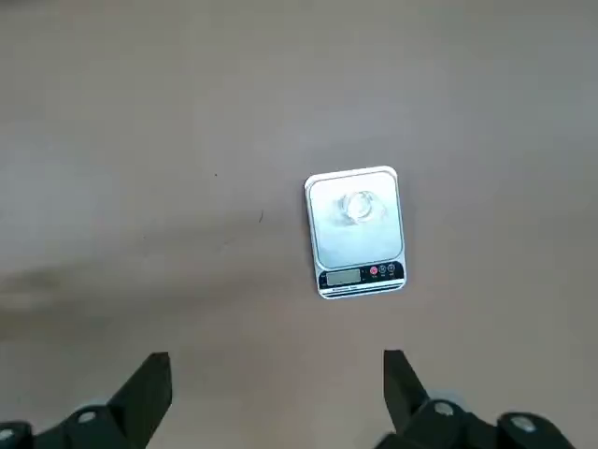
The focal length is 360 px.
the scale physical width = 0.144 m
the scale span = 0.205 m
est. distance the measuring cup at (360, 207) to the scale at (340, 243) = 0.065 m
